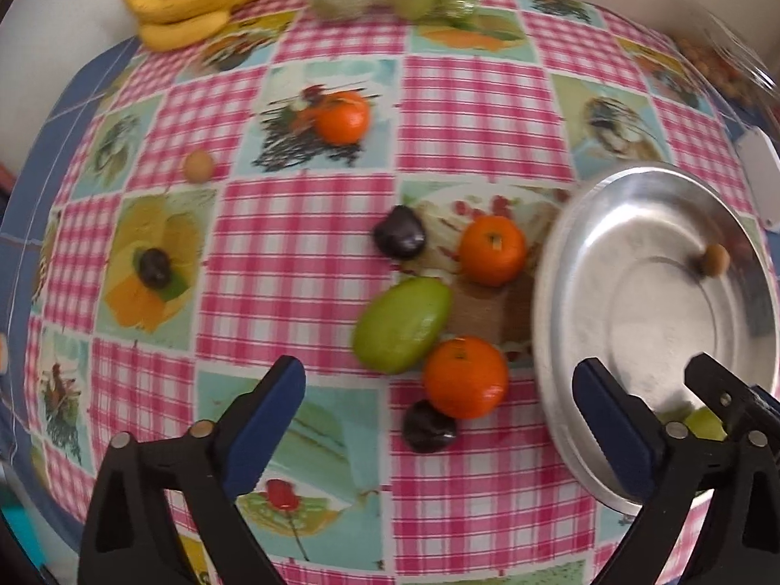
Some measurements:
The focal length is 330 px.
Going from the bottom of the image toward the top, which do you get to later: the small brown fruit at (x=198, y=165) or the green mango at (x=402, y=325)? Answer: The small brown fruit
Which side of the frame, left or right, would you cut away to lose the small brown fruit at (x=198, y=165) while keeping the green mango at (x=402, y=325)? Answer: Left
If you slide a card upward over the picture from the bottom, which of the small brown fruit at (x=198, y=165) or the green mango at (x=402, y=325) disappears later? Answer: The small brown fruit
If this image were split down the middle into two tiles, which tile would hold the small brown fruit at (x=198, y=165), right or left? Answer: Left
